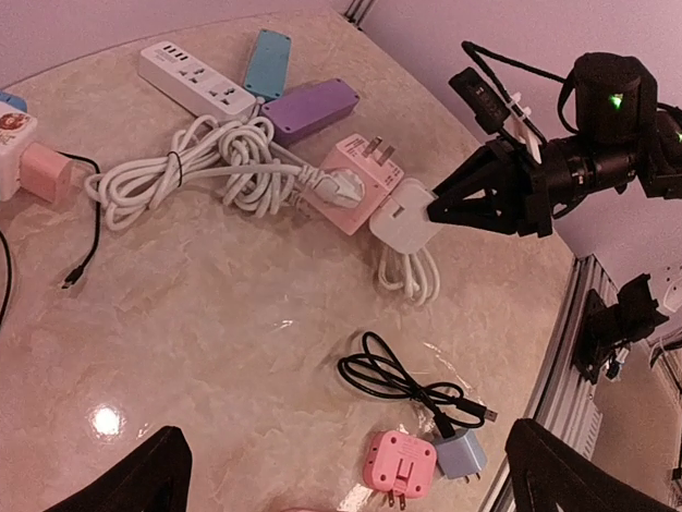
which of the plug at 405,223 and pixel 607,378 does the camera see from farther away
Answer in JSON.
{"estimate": "pixel 607,378"}
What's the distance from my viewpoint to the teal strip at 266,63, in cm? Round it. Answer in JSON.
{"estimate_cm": 47}
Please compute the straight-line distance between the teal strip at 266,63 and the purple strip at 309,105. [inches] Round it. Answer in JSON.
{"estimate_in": 4}
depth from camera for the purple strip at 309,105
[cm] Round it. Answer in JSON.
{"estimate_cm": 45}
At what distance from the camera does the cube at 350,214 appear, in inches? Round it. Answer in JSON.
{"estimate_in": 14}
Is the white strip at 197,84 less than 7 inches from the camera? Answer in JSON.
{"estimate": false}
